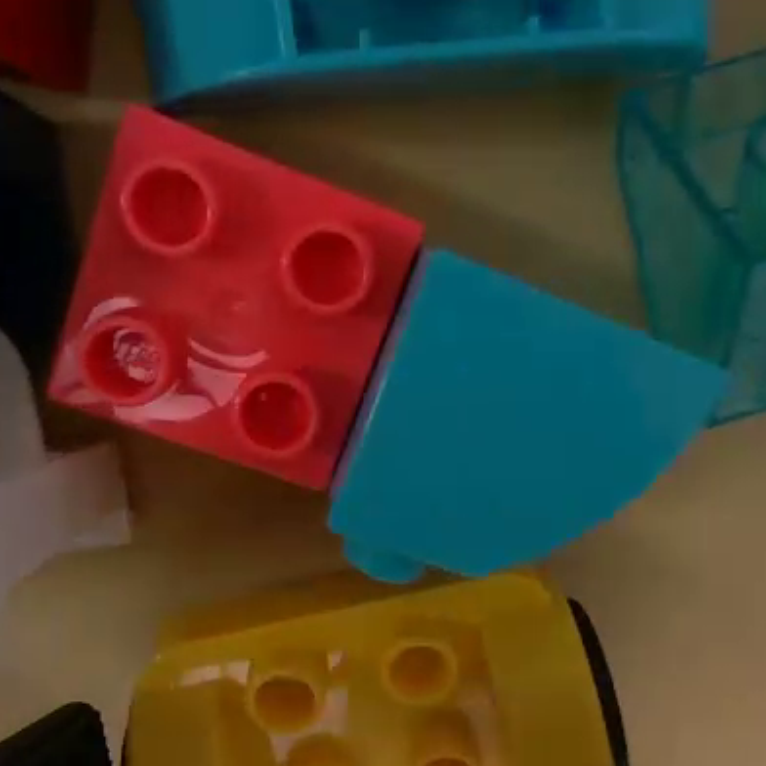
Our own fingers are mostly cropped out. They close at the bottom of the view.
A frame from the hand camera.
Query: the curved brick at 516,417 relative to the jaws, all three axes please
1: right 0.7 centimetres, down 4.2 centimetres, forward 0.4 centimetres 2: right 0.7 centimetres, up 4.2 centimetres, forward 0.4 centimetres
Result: 2
